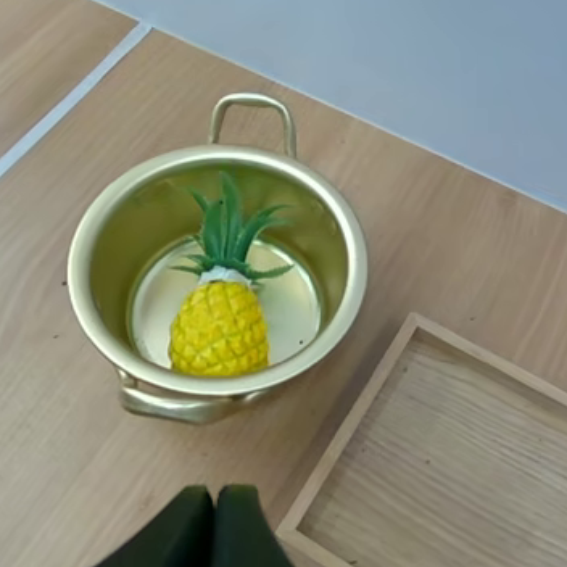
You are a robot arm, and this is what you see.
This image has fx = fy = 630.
Operator: Pushing the wooden tray at (496, 513) rightward: does that bring it nearer the image centre?
Robot: No.
Operator: A puck slides from the wooden tray at (496, 513) horizontally toward the right border of the image. Will it go over the image's central vertical line?
Robot: No.
